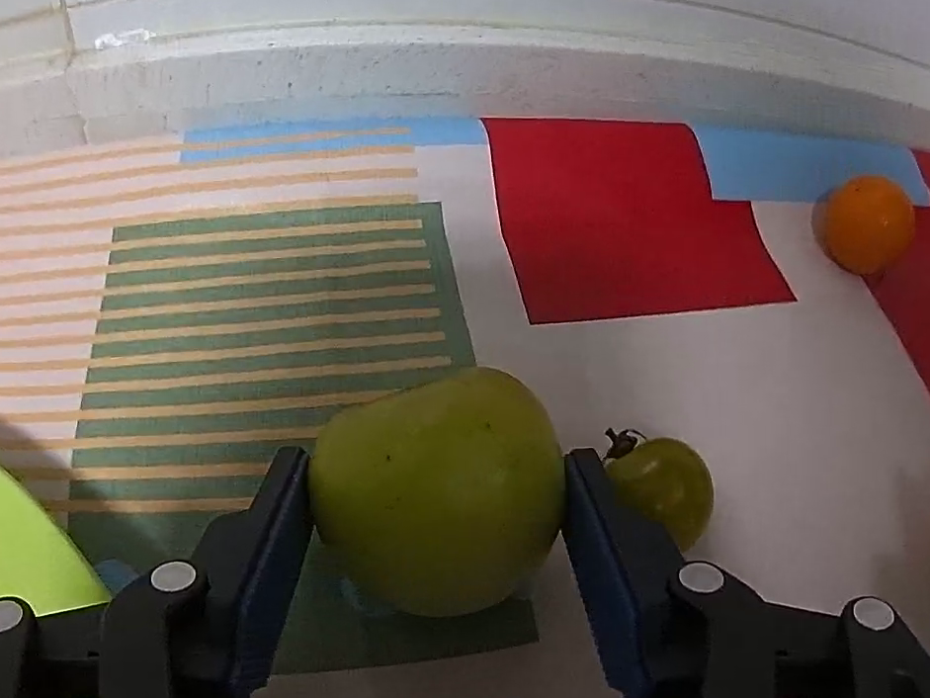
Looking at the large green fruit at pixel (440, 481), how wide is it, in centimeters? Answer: About 4.6cm, judging by the image.
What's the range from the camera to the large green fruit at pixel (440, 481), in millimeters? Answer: It's about 96mm away.
